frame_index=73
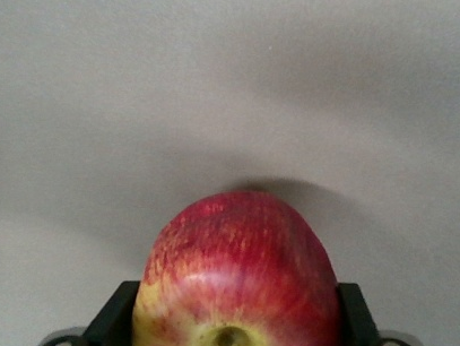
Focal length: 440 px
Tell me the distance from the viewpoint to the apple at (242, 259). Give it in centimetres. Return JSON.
{"value_cm": 13.1}
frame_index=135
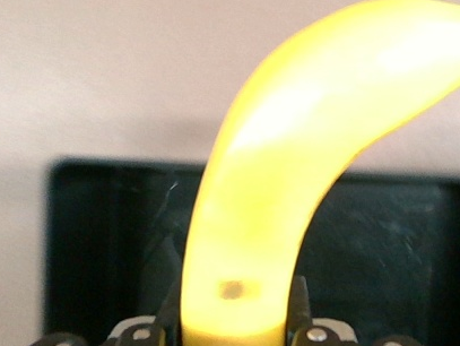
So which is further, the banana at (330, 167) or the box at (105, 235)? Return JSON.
{"value": "box"}
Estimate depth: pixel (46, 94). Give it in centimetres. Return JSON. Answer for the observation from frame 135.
{"value_cm": 37.1}
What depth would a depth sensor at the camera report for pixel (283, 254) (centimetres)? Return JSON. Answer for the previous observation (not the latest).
{"value_cm": 13.4}
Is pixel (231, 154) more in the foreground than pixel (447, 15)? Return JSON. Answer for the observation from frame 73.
{"value": false}
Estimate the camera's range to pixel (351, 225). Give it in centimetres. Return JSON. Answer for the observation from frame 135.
{"value_cm": 35.4}
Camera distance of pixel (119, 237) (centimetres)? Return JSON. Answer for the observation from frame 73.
{"value_cm": 21.2}
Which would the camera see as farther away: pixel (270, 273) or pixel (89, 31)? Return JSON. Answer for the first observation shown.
{"value": "pixel (89, 31)"}
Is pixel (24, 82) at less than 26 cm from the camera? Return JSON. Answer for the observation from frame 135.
{"value": false}
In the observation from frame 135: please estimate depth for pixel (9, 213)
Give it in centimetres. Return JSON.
{"value_cm": 38.0}
